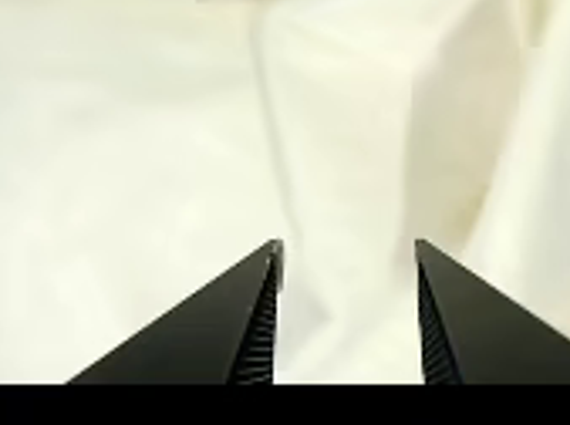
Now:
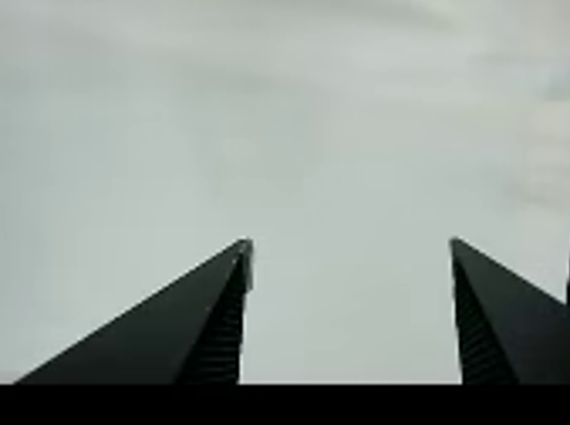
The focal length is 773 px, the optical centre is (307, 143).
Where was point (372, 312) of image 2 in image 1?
out of view
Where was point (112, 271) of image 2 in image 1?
out of view
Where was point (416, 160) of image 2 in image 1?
out of view
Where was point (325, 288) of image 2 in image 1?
out of view
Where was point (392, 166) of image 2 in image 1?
out of view
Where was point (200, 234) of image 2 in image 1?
out of view
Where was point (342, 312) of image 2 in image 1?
out of view
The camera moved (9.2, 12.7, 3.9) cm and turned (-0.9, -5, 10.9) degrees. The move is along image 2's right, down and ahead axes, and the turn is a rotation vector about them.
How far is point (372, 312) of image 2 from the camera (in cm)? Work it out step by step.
Match in image 1: out of view, so can't triangulate
Estimated depth ≈ 32.8 cm
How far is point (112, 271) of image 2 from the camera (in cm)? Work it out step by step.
Match in image 1: out of view, so can't triangulate
Estimated depth ≈ 36.0 cm
